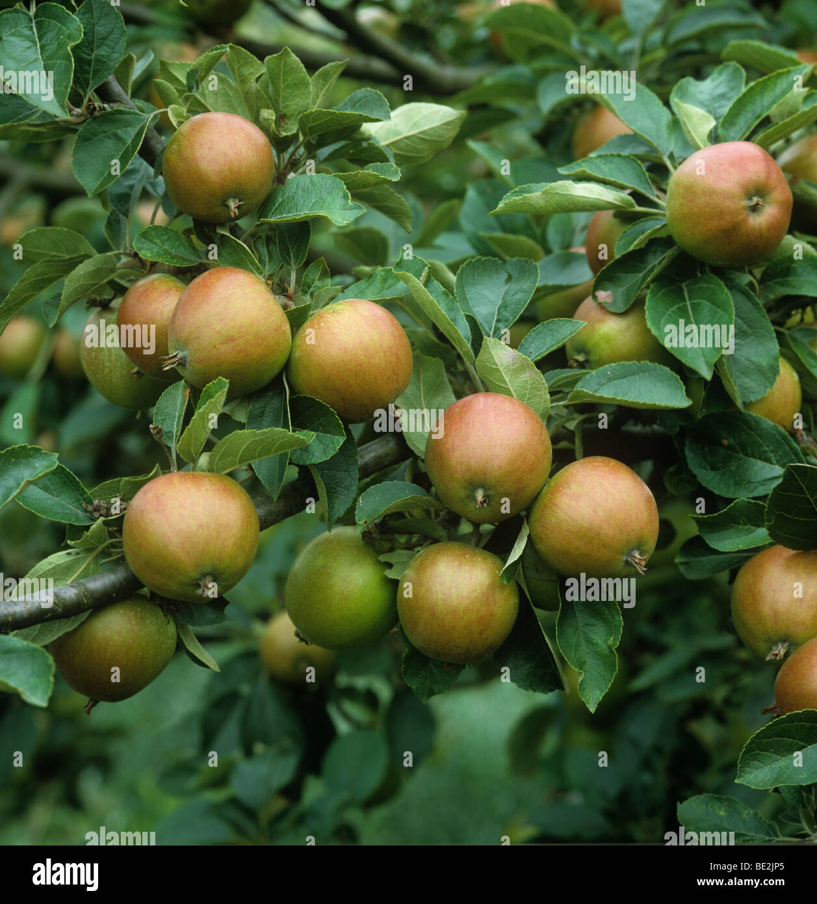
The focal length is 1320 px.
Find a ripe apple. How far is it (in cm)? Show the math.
Pixel: (191, 534)
Edges: (124, 549), (257, 521)
Apparent size = √((257 − 124)² + (549 − 521)²) = 136 px
Actual size ≈ 6.9 cm
Depth = focal length × actual size ÷ apparent size = 1320 × 6.9 ÷ 136 = 67.0 cm
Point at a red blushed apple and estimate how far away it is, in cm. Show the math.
Pixel: (489, 456)
Edges: (468, 519), (509, 396)
Apparent size = √((509 − 468)² + (519 − 396)²) = 130 px
Actual size ≈ 6.9 cm
Depth = focal length × actual size ÷ apparent size = 1320 × 6.9 ÷ 130 = 70.1 cm
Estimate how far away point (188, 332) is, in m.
0.687
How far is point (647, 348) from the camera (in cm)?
78.7
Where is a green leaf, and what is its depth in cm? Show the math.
Pixel: (632, 386)
Edges: (576, 385), (683, 388)
Apparent size = √((683 − 576)² + (388 − 385)²) = 107 px
Actual size ≈ 5.9 cm
Depth = focal length × actual size ÷ apparent size = 1320 × 5.9 ÷ 107 = 72.8 cm
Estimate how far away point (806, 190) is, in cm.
82.1
